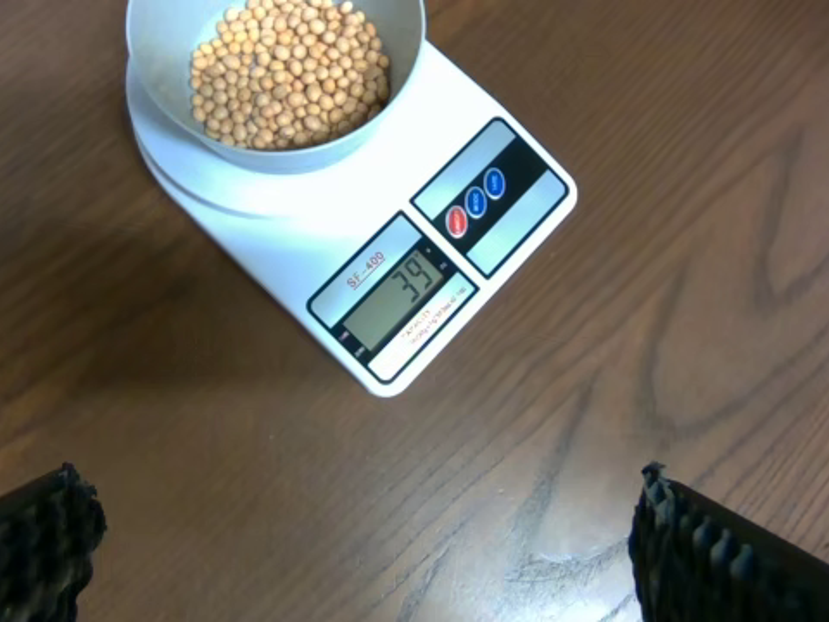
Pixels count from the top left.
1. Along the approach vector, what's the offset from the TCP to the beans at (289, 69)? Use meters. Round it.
around 0.20 m
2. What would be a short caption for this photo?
Weighing on a kitchen scale
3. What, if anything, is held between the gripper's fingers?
Nothing
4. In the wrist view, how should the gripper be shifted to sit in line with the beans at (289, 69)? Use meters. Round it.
left by 0.04 m, up by 0.06 m
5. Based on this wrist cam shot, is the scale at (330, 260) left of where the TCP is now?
yes
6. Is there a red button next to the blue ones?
Yes
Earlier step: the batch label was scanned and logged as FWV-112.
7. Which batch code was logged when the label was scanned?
FWV-112
